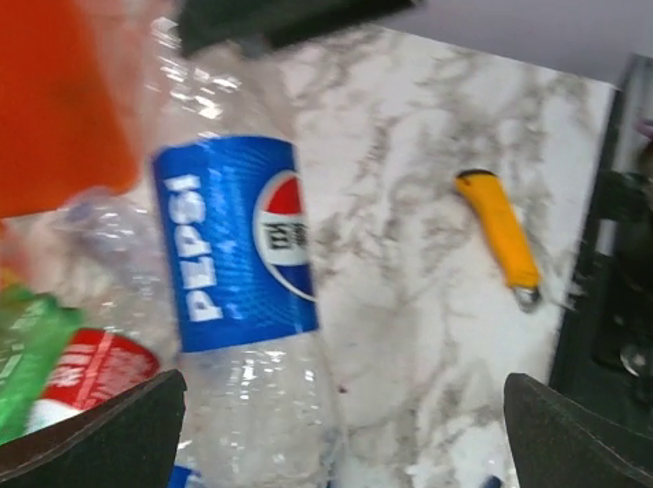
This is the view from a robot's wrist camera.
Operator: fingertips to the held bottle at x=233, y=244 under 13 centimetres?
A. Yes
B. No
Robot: A.
